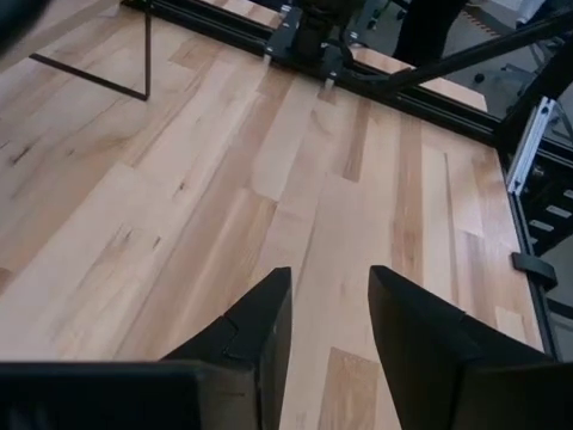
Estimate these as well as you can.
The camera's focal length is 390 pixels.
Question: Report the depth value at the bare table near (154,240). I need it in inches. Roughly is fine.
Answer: 14 inches

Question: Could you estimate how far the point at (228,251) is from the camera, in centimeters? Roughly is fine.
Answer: 38 centimeters

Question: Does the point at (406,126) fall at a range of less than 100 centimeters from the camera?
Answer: yes

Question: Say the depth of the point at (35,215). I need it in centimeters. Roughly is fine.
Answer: 35 centimeters

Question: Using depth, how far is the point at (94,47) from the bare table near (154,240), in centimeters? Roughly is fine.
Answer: 34 centimeters

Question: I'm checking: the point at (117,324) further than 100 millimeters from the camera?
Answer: yes

